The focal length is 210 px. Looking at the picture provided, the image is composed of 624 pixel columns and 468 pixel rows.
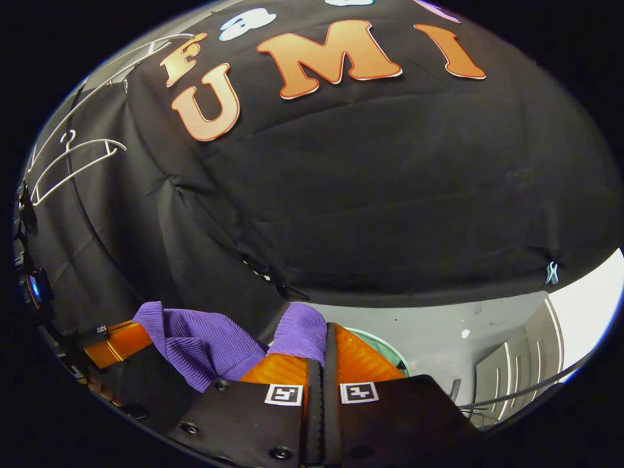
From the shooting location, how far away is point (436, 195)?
601 millimetres

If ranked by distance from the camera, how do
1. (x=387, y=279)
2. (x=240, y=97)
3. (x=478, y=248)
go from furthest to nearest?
(x=387, y=279) → (x=478, y=248) → (x=240, y=97)

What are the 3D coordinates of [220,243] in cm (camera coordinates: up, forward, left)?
(-4.7, 88.2, 42.0)

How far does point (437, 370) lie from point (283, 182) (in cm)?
120.0

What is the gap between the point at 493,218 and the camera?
0.58m

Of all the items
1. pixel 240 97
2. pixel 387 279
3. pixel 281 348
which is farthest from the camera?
pixel 387 279

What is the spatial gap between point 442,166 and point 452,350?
0.98 meters

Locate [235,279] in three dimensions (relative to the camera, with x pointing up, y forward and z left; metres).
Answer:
(-0.242, 0.907, 0.360)

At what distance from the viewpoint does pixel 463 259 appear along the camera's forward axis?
0.74 metres

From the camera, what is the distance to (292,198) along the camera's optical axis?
2.442 feet

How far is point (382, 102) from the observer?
1.511 feet

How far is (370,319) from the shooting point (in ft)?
3.55

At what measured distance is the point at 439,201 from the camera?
61.2cm

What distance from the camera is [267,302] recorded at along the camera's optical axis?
103.6cm

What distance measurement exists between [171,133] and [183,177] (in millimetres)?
246

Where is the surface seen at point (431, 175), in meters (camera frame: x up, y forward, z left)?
(0.215, 0.563, -0.382)

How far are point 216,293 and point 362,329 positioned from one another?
0.82m

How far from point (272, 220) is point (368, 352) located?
30.49 inches

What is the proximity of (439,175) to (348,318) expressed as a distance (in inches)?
39.44

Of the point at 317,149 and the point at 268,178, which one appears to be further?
the point at 268,178

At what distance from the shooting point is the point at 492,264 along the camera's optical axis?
70.7cm

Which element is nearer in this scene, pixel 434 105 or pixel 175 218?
pixel 434 105

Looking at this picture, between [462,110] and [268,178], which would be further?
[268,178]
